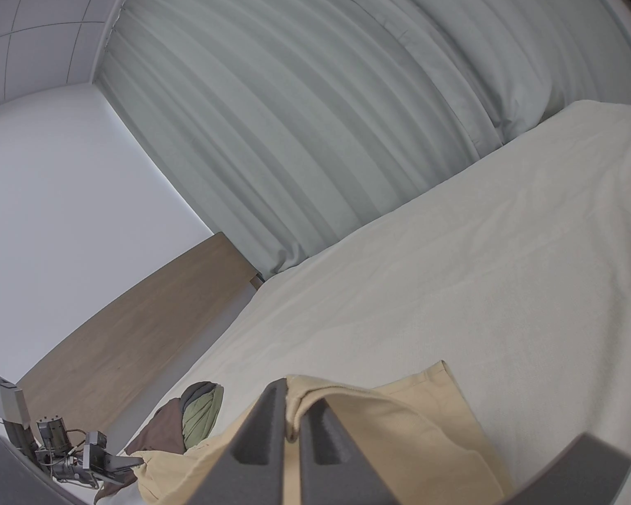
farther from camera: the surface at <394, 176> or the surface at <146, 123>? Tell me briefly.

Looks like the surface at <146, 123>.

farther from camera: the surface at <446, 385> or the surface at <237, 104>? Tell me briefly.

Looks like the surface at <237, 104>.

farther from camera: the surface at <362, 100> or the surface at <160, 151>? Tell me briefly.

Looks like the surface at <160, 151>.

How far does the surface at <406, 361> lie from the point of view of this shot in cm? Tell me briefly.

24.9 centimeters, roughly.

